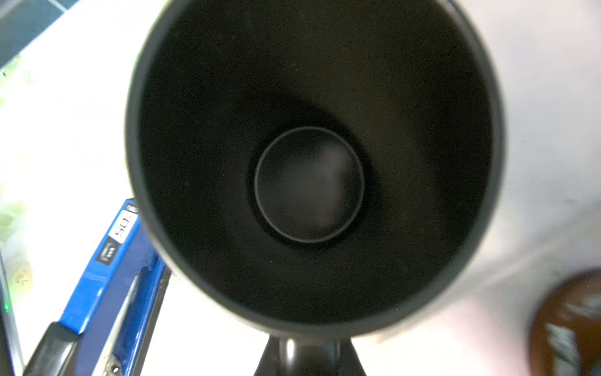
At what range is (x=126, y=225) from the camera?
5.77 inches

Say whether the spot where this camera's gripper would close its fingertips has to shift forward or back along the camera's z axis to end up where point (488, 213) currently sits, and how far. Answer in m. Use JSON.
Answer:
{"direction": "back", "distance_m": 0.045}

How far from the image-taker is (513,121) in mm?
145

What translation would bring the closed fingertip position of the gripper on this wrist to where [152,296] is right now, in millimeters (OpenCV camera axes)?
(-121, 24, 74)

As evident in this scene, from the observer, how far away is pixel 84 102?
0.220m

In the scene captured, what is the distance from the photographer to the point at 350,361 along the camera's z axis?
62 millimetres

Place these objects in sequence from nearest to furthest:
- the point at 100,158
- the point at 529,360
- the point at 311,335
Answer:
the point at 311,335 → the point at 529,360 → the point at 100,158

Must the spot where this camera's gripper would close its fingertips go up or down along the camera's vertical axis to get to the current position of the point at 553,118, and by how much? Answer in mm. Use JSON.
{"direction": "up", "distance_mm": 100}

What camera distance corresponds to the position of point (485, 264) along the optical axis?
0.138 m

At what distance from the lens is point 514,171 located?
0.142 m

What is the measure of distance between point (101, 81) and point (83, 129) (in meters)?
0.050

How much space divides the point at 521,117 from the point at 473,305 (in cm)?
12.3

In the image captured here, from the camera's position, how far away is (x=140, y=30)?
21.9 centimetres

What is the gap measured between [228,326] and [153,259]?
0.077 m

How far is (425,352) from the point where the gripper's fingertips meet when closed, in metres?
0.100

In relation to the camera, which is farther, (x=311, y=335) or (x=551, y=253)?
(x=551, y=253)

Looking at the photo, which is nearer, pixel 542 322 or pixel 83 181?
pixel 542 322

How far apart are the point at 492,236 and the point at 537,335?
2.25 inches

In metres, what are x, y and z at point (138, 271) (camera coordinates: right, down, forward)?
(-0.123, 0.051, 0.155)

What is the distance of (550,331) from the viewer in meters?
0.123

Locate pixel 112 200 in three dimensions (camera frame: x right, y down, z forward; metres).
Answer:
(-0.181, 0.004, 0.198)

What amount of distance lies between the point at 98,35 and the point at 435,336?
40.6 cm

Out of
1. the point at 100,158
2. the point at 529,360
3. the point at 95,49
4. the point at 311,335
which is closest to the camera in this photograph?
the point at 311,335

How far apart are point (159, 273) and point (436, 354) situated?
20.8 cm

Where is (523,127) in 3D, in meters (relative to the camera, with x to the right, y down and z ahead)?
(0.148, -0.044, 0.144)

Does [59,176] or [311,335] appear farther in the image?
[59,176]

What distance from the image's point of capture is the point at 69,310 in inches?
5.23
